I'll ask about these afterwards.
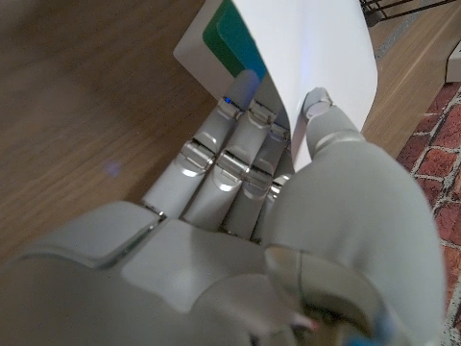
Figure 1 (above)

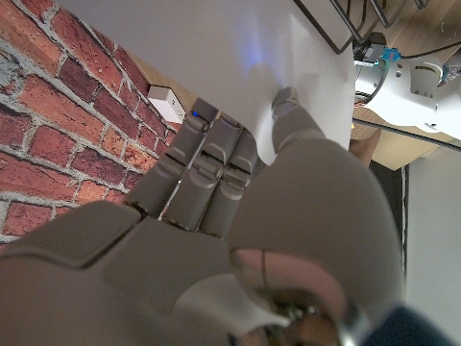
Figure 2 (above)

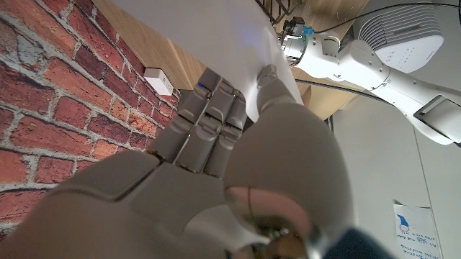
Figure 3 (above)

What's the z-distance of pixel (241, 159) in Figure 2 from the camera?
4.5 inches

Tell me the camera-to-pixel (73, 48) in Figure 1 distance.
6.5 inches

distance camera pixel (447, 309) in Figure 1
10.9 inches

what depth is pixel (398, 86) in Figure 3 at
15.2 inches

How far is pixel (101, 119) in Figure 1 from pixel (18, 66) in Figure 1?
1.9 inches

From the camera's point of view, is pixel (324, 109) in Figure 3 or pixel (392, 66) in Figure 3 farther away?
pixel (324, 109) in Figure 3

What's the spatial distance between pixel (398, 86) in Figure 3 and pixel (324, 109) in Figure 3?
60.9 inches

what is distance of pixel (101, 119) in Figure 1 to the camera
7.1 inches

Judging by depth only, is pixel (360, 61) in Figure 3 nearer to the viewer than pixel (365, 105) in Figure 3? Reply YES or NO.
YES

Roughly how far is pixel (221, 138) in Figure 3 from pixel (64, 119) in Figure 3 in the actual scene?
20.1 inches

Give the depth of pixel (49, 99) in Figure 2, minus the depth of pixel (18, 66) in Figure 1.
10.8 inches

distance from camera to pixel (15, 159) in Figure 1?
6.3 inches

